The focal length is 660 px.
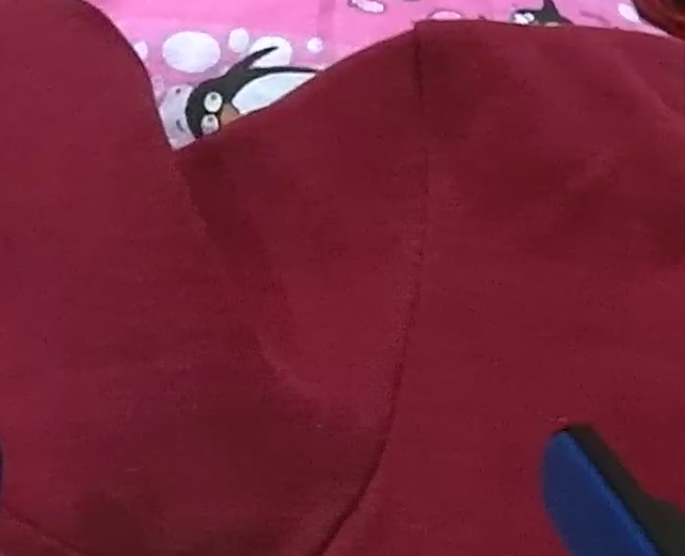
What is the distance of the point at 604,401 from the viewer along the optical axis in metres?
0.167

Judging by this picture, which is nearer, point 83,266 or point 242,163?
point 83,266

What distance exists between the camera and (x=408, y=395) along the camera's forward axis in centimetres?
16.2

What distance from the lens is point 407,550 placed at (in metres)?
0.138

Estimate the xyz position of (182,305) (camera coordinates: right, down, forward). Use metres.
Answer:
(-0.034, 0.006, 0.138)

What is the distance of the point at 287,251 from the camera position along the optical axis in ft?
0.594

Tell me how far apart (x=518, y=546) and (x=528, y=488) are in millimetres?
15

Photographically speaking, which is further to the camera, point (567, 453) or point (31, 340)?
point (31, 340)

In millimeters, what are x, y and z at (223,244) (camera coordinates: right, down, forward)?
(-33, -9, 181)

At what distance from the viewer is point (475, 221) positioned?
0.188 m

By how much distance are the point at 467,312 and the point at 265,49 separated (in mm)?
108

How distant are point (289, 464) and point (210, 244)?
52 mm

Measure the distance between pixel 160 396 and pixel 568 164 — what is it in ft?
0.452

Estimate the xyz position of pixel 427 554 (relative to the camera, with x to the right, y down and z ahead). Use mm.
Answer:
(20, 63, 139)

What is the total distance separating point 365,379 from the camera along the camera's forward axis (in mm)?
163

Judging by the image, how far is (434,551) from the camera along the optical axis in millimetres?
140

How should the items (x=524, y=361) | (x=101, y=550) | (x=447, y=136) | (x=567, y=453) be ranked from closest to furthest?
(x=567, y=453) < (x=101, y=550) < (x=524, y=361) < (x=447, y=136)

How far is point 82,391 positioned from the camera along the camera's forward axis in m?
0.135

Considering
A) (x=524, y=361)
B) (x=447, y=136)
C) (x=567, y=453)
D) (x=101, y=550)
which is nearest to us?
(x=567, y=453)

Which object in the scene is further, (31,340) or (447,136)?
(447,136)

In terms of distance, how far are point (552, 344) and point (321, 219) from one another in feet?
0.242

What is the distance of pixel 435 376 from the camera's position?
16.6 centimetres

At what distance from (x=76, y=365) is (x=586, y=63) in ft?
0.593
